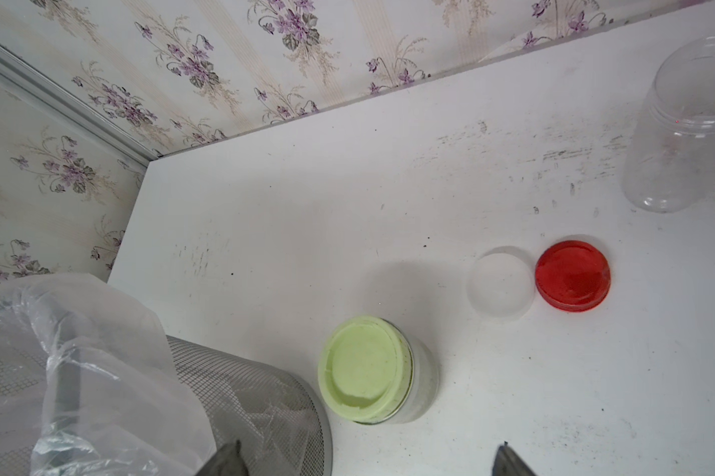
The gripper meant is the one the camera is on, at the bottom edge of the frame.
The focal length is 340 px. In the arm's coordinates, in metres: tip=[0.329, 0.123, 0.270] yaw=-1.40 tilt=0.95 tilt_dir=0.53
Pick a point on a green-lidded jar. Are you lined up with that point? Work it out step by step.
Green-lidded jar: at (369, 369)
Going straight down, the gripper lands at: (488, 439)
Offset right in the image ≈ -0.075 m
Offset up in the image ≈ 0.049 m
Image right, in the arm's axes = (cos(yaw), sin(yaw)) = (cos(-1.40), sin(-1.40)) = (0.170, -0.985)
Image up, in the arm's axes = (-sin(yaw), cos(yaw)) = (0.985, 0.170)
Move = offset right · image right + offset up · image up = -0.075 · (0.170, -0.985) + 0.049 · (0.985, 0.170) = (0.036, 0.082) m
Goal = tip + move = (0.329, 0.123) + (0.036, 0.082) = (0.365, 0.205) m
Length of the move = √(0.036² + 0.082²) = 0.090 m
Lined up (within 0.02 m)? 0.090 ≥ 0.02, so no
